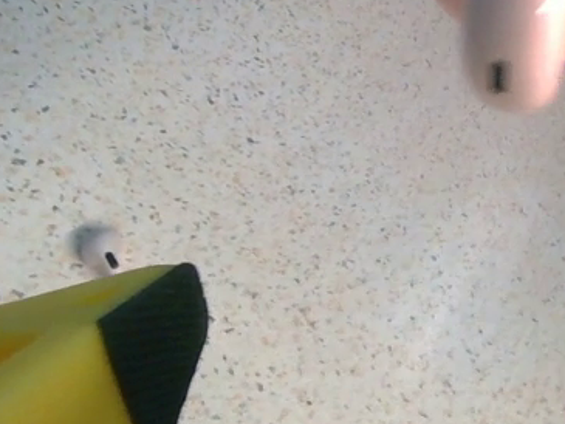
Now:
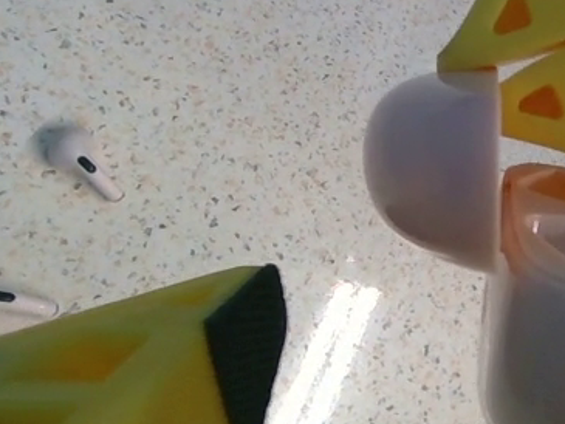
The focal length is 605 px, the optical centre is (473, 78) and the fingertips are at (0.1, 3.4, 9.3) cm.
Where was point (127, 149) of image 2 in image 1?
[146, 257]
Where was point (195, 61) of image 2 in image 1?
[221, 191]
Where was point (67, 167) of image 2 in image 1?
[93, 263]
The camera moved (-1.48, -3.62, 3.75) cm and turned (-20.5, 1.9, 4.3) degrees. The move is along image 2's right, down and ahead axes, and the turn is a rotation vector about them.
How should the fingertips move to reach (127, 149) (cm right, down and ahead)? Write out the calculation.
Same point in image 1: (146, 257)
Lens distortion: small
Without the rotation = (146, 257) rotated by (20.5, -1.9, -4.3) degrees = (141, 61)
Shift in y = 61 - 149 = -88 px
Pixels from centre = 61 - 78 = -17 px
Depth = (focal length · move down - pixels from centre · move ahead) / shift = (605 · (-3.62) - (-17) · 3.75) / (-88) = (-2190.1 - (-63.75)) / (-88) = -2126.35 / (-88) = 24.2 cm
Right of the camera ≈ -14.0 cm
Down from the camera ≈ 2.9 cm
From the fingertips = (right, down, depth) - fingertips = (-14.0, 2.9, 24.2) - (0.1, 3.4, 9.3) = (-14.1, -0.5, 14.9) cm
Is that point where the fingertips would close? no
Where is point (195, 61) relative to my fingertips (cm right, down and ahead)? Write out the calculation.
Same point in image 1: (221, 191)
Lens distortion: small
Without the rotation = (221, 191) rotated by (20.5, -1.9, -4.3) degrees = (200, -8)
Shift in y = -8 - 61 = -69 px
Pixels from centre = -8 - 78 = -86 px
Depth = (focal length · move down - pixels from centre · move ahead) / shift = (605 · (-3.62) - (-86) · 3.75) / (-69) = (-2190.1 - (-322.5)) / (-69) = -1867.6 / (-69) = 27.1 cm
Right of the camera = (x - centre x) · depth / focal length = (195 - 473) · 27.1 / 605 = -12.5 cm
Down from the camera = (y - centre y) · depth / focal length = (61 - 78) · 27.1 / 605 = -0.8 cm
From the fingertips = (right, down, depth) - fingertips = (-12.5, -0.8, 27.1) - (0.1, 3.4, 9.3) = (-12.6, -4.2, 17.8) cm
Is that point where the fingertips would close? no
